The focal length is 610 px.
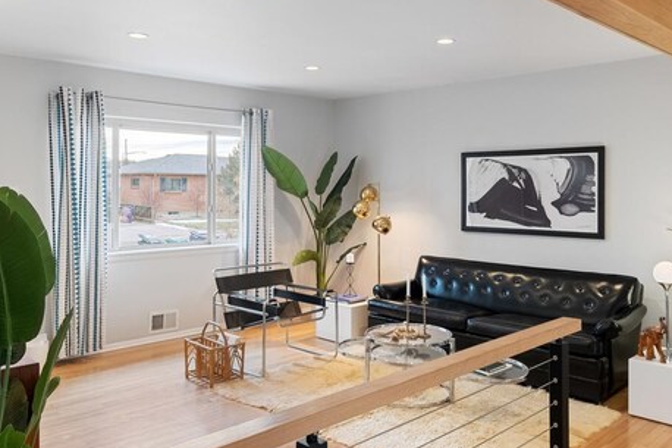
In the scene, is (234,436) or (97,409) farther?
(97,409)

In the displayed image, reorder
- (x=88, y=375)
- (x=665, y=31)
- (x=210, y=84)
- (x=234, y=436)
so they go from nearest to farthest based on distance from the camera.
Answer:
(x=234, y=436), (x=665, y=31), (x=88, y=375), (x=210, y=84)

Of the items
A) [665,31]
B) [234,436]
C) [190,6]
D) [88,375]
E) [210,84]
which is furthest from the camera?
[210,84]

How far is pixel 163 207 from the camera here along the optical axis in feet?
19.5

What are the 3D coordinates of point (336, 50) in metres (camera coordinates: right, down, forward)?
(0.01, -1.30, 4.52)

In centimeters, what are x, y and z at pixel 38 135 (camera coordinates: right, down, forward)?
(-244, -73, 503)

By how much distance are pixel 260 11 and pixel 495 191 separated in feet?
9.84

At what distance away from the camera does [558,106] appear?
5.17 metres

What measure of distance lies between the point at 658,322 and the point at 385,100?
11.4ft

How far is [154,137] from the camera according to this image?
583 cm

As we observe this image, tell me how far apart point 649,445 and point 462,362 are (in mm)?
2533

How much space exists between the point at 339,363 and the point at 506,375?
1.74 meters

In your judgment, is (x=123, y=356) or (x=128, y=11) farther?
(x=123, y=356)

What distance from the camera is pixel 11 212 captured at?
1.67 metres

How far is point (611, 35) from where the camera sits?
13.2 ft

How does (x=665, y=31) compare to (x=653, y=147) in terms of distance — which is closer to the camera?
(x=665, y=31)

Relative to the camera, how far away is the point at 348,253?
649cm

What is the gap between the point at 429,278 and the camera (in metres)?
5.79

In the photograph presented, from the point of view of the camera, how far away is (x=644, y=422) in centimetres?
379

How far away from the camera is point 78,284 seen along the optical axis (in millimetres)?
5192

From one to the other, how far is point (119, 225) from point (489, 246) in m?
3.44

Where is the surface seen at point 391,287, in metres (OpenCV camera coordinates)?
(0.51, 0.58, 5.59)

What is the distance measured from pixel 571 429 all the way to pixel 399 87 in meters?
3.74
